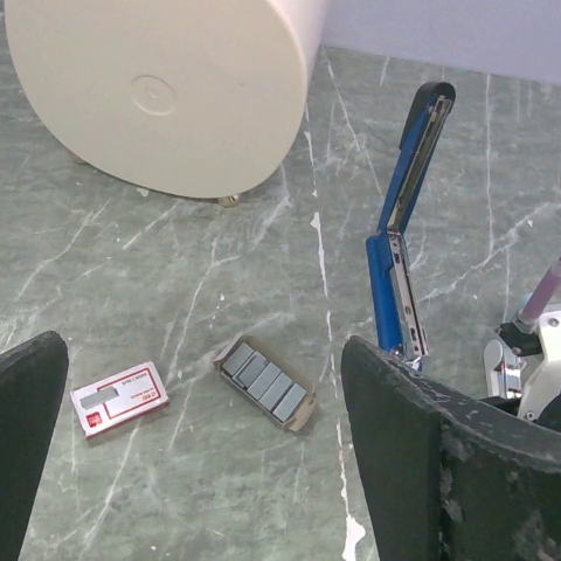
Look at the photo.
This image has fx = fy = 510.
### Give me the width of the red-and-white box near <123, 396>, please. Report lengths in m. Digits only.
0.036

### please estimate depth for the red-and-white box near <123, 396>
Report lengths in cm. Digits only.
39.0

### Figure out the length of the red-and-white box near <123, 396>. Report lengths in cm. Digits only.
6.6

